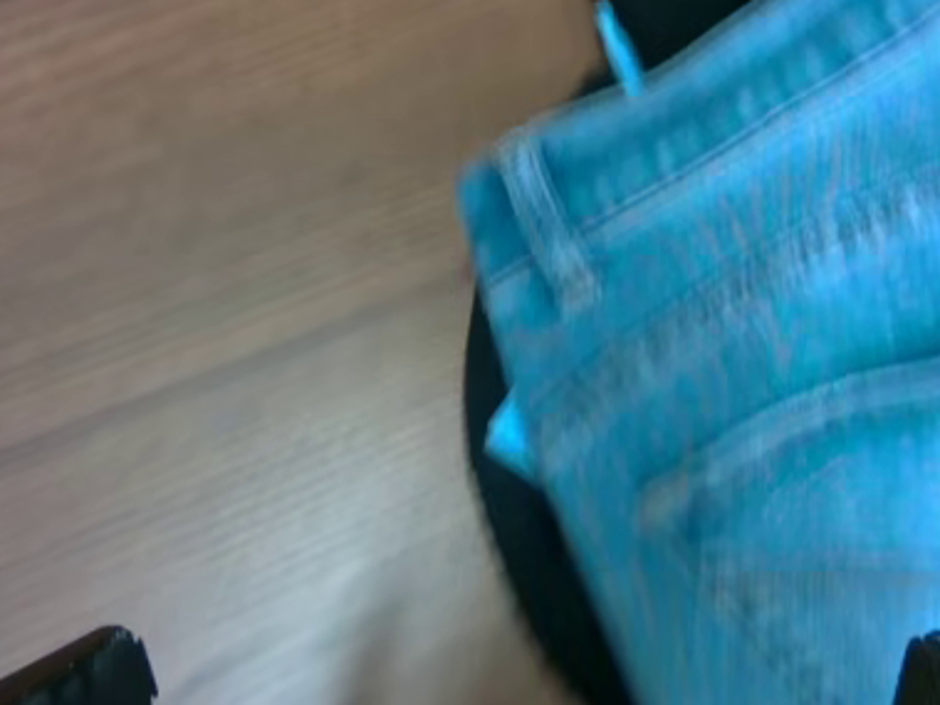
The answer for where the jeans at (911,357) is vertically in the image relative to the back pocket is up.
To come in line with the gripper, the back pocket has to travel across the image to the left.
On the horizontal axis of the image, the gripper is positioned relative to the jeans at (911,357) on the left.
